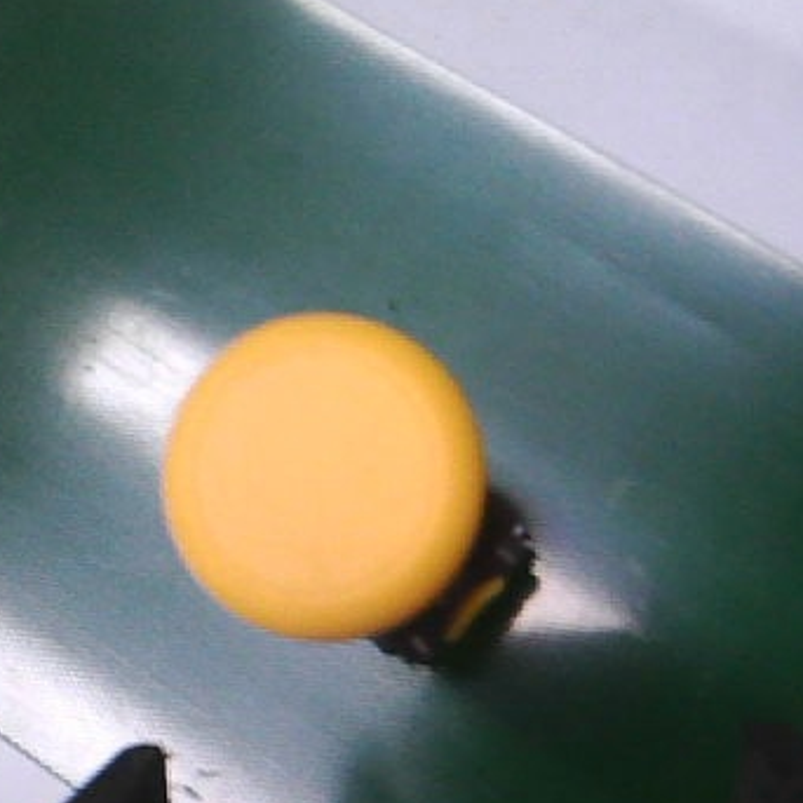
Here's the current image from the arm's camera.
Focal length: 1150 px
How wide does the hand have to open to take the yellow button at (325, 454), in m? 0.036 metres
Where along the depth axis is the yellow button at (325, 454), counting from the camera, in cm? 12.8 centimetres
